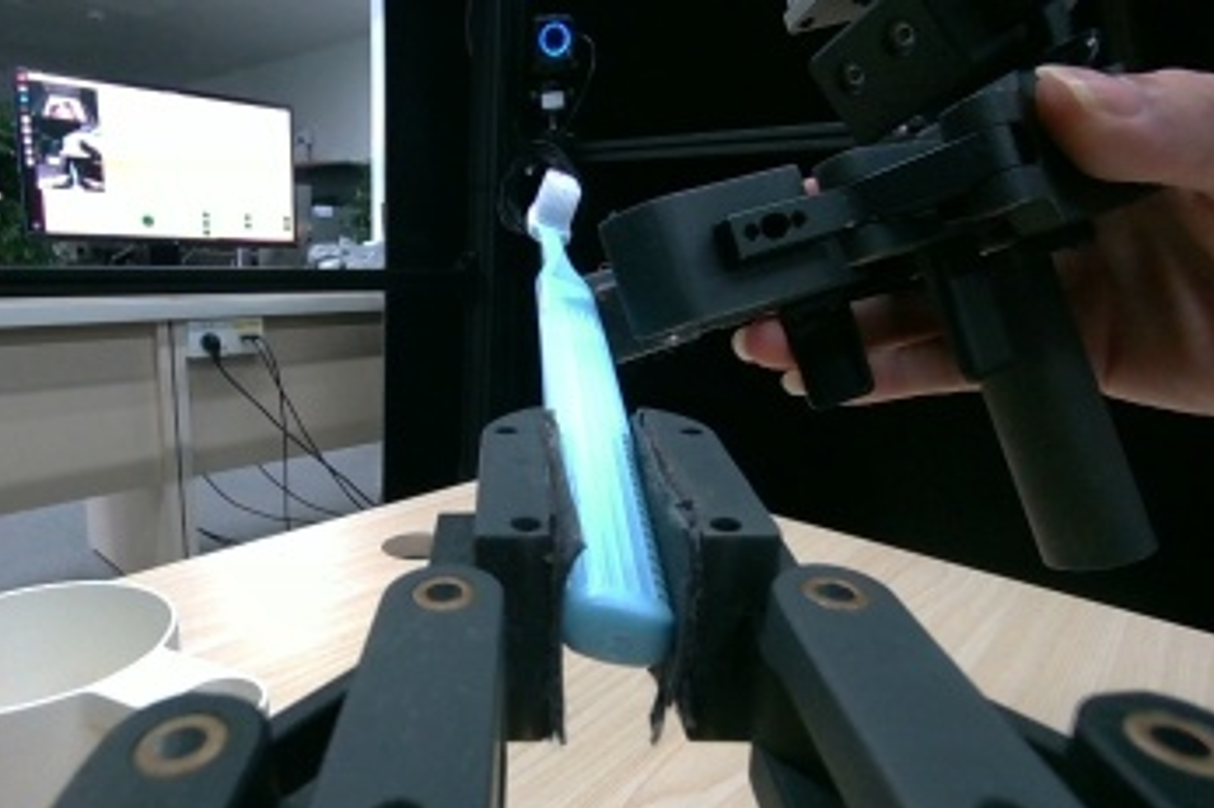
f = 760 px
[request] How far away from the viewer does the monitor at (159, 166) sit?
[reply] About 174.0 centimetres.
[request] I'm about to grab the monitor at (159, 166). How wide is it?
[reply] About 34.5 centimetres.
